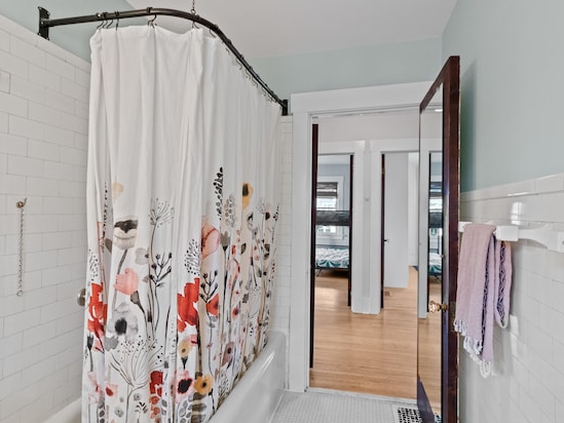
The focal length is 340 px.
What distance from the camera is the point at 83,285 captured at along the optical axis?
173cm

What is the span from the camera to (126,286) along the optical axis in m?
1.31

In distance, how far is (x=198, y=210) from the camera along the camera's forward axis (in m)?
1.33

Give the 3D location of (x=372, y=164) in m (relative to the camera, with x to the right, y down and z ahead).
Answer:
(1.16, -0.60, 4.40)

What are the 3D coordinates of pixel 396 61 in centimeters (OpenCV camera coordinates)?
(79, -105, 239)

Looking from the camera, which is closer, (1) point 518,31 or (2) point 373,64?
(1) point 518,31

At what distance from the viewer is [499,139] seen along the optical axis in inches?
52.0

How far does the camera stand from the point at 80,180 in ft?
5.56

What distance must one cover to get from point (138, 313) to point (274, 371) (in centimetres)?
121

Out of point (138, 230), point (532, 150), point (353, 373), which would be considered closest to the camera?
point (532, 150)

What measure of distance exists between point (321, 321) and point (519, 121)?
3.41m

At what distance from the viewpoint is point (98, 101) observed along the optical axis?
138 centimetres

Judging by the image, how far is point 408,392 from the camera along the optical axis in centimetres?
253

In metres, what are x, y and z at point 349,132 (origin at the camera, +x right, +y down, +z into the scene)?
(0.87, -1.01, 4.43)

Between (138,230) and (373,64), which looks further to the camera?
(373,64)

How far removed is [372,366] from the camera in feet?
9.66

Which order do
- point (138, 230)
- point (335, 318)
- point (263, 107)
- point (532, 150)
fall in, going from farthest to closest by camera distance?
point (335, 318) > point (263, 107) > point (138, 230) > point (532, 150)

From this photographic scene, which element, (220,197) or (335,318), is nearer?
(220,197)

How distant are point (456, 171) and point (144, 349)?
1.51 metres

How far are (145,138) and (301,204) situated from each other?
1377mm

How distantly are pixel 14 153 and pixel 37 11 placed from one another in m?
0.66

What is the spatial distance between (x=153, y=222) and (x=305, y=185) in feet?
4.49

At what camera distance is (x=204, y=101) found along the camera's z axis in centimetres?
137
